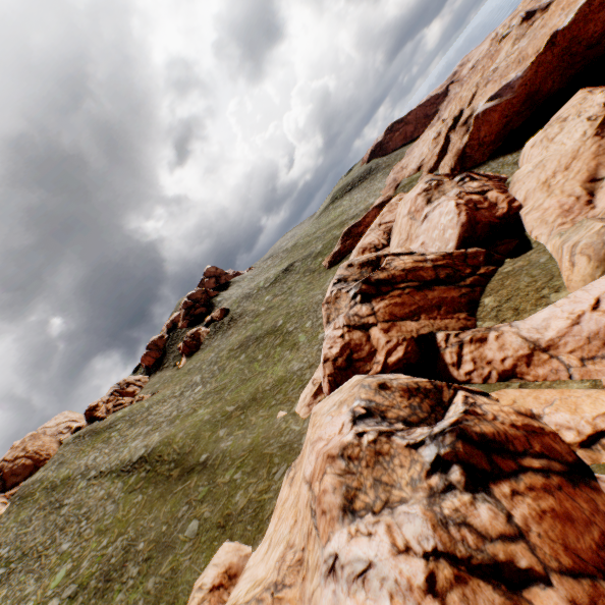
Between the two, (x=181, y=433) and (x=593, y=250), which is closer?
(x=593, y=250)

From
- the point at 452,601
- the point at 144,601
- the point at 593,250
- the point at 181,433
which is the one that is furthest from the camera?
the point at 181,433

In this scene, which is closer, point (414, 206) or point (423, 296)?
point (423, 296)

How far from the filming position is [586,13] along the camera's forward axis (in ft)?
124

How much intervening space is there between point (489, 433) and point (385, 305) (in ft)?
42.4

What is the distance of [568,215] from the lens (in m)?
23.2

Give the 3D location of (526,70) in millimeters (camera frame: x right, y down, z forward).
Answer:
(27055, -28014, 39809)

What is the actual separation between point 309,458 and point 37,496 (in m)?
46.4

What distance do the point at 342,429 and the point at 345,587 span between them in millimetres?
5537

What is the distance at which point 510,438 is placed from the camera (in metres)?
12.4

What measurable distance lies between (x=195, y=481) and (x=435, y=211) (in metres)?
32.8

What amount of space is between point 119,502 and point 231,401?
13.9 meters

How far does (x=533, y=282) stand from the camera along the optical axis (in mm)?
21444

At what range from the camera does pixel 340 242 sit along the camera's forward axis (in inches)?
2131

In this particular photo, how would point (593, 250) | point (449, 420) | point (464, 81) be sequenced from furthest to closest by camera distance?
1. point (464, 81)
2. point (593, 250)
3. point (449, 420)

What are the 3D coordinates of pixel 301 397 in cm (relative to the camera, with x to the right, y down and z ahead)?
(-4, 839, 2852)

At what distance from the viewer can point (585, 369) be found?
15144 millimetres

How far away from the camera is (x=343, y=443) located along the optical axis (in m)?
13.3

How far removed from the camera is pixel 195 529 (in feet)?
76.9

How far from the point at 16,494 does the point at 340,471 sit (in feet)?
187

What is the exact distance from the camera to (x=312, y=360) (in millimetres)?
32938

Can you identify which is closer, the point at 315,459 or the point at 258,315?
the point at 315,459

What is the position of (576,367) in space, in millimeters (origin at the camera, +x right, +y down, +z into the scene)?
(13042, 3080, 15395)
